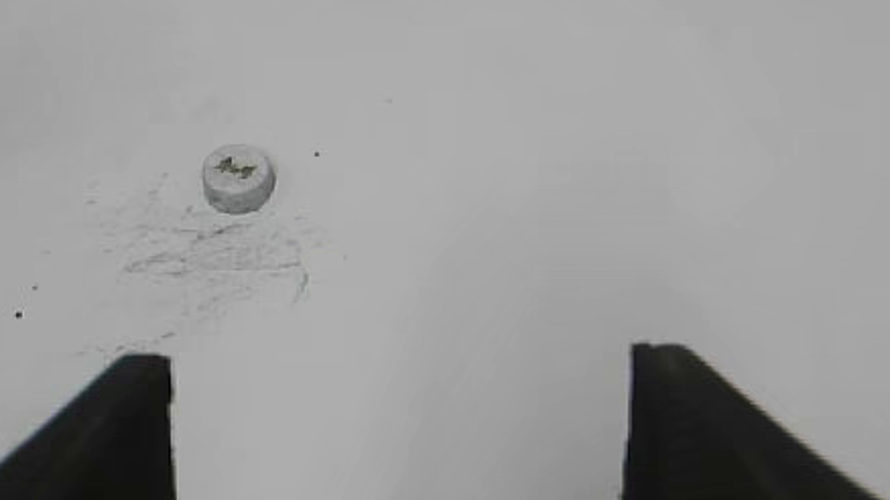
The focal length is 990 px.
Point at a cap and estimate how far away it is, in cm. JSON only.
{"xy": [236, 175], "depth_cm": 41.9}
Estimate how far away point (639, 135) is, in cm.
45.1
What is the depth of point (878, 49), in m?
0.48
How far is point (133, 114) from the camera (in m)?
0.45
